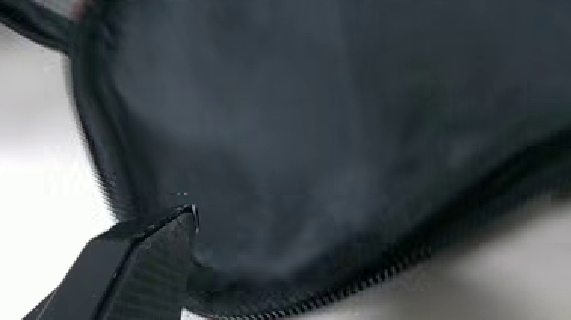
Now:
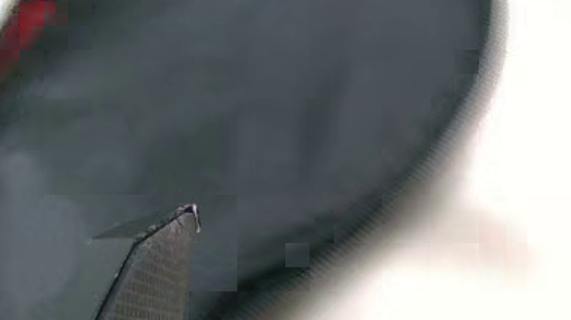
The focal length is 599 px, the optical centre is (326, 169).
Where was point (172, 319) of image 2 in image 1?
on the gripper
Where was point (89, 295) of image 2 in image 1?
on the gripper
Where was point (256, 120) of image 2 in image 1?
out of view
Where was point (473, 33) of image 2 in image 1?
out of view
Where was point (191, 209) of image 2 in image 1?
on the gripper
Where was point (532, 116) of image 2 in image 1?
out of view
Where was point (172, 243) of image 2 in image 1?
on the gripper
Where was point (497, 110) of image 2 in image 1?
out of view
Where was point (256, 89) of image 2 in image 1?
out of view
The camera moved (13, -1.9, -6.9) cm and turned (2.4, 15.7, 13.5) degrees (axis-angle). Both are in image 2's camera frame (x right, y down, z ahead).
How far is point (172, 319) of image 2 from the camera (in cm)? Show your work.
Same point in image 1: it moves with the camera, so can't triangulate
Depth: about 9.2 cm
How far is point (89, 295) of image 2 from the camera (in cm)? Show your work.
Same point in image 1: it moves with the camera, so can't triangulate
Depth: about 6.9 cm
